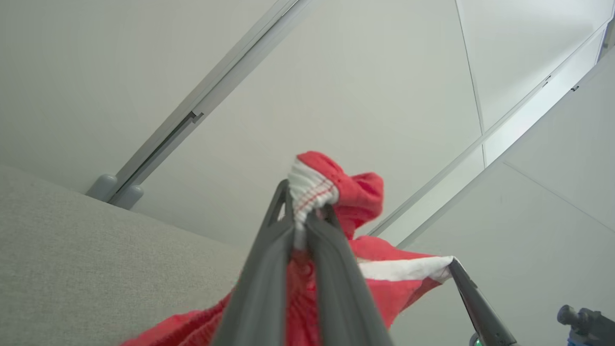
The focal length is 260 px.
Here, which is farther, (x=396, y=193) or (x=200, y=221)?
(x=396, y=193)

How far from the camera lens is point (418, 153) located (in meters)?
1.089

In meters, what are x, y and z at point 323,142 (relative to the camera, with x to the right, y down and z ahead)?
(0.052, -0.098, 0.835)

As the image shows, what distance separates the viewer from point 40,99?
459 millimetres

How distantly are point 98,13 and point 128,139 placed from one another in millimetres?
253

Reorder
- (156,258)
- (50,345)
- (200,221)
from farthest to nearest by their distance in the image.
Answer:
(200,221) > (156,258) > (50,345)

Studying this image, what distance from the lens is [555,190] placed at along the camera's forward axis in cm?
101.4

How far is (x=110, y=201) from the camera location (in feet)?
2.071

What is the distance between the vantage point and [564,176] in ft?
3.315

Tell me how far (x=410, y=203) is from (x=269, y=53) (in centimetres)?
96.5

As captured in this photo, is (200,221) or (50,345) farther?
(200,221)

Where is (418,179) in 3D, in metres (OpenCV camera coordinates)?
(0.504, 0.030, 1.178)

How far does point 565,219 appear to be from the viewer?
97.0 cm

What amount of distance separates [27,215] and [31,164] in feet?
1.180

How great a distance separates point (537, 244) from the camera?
0.990 meters

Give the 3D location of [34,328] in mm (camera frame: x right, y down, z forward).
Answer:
(-233, 133, 204)

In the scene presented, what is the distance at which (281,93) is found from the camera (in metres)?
0.677

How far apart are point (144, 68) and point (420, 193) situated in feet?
3.847

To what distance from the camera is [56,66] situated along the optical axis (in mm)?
443

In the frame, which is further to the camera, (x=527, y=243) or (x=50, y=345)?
(x=527, y=243)

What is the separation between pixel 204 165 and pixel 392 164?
2.375 ft

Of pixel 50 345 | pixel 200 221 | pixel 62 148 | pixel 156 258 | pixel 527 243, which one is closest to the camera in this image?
pixel 50 345

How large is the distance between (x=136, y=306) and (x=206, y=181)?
464 mm
